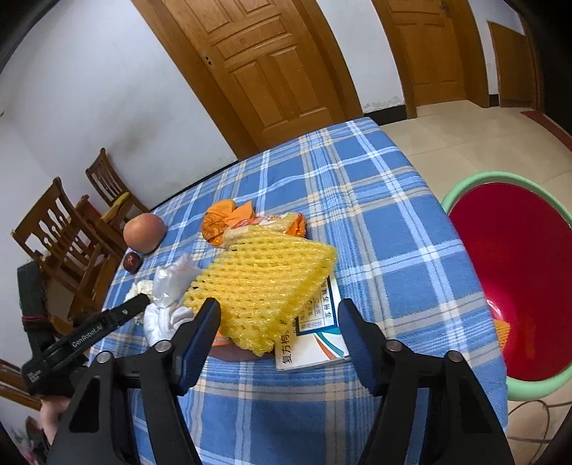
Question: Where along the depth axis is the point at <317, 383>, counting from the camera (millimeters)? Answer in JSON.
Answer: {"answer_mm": 122}

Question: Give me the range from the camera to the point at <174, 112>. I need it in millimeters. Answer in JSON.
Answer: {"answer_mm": 1202}

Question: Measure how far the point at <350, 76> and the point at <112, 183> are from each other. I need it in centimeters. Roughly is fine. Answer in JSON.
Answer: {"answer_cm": 202}

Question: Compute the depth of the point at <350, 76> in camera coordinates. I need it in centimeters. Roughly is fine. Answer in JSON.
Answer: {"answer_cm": 106}

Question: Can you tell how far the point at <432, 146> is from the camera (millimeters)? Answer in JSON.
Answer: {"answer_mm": 977}

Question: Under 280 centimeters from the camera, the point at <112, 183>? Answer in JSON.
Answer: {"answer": true}

